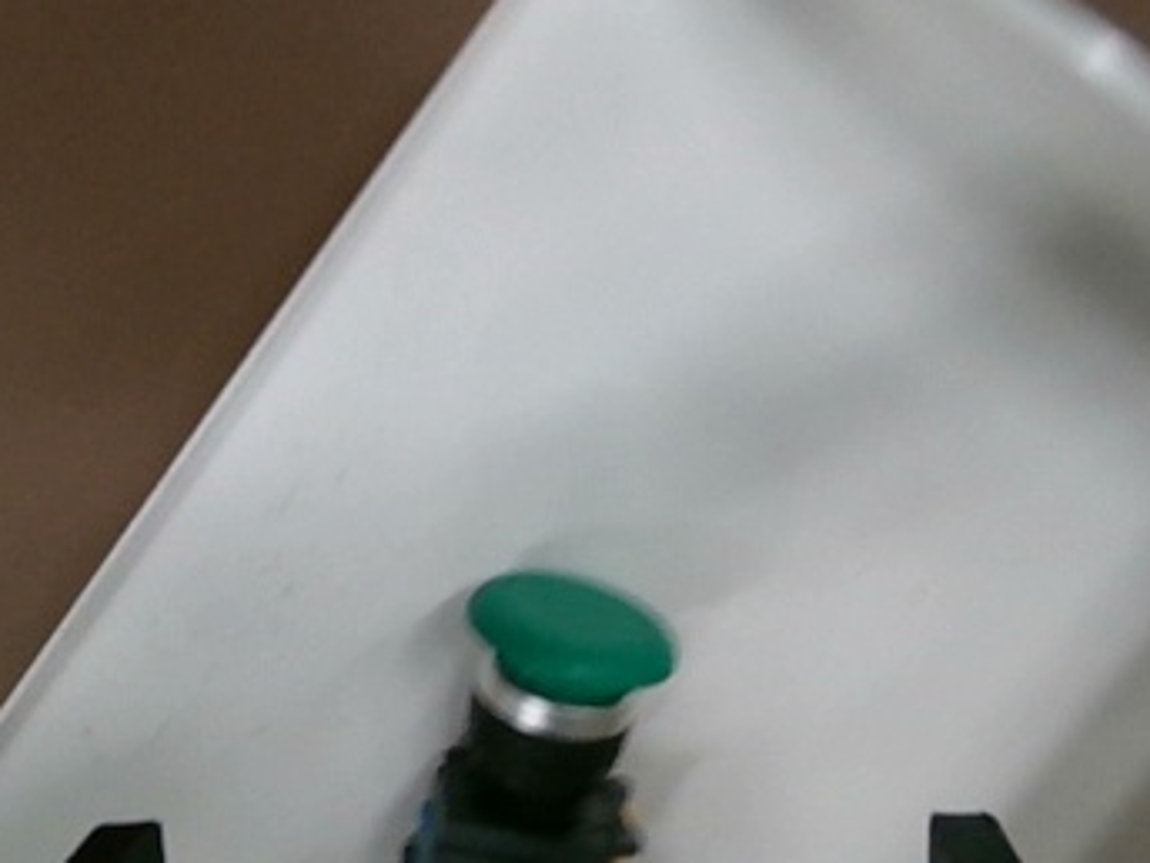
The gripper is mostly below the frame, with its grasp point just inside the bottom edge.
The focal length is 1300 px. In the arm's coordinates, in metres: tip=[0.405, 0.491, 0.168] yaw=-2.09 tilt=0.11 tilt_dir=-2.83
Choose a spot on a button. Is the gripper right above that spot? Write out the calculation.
Button: at (539, 804)
Spot straight below the gripper: (536, 635)
Error right in the picture ≈ 0.000 m
Error up in the picture ≈ -0.034 m
Picture right, in the arm's axes = (cos(yaw), sin(yaw)) = (cos(-2.09), sin(-2.09)) = (-0.496, -0.868)
Picture up, in the arm's axes = (-sin(yaw), cos(yaw)) = (0.868, -0.496)
Move = error right × picture right + error up × picture up = 0.000 × (-0.496, -0.868) + (-0.034) × (0.868, -0.496) = (-0.030, 0.017) m
New position = tip + move = (0.405, 0.491) + (-0.030, 0.017) = (0.375, 0.508) m
Distance to move = √((-0.030)² + 0.017²) = 0.034 m
Lined up (within 0.02 m)? 0.034 ≥ 0.02, so no
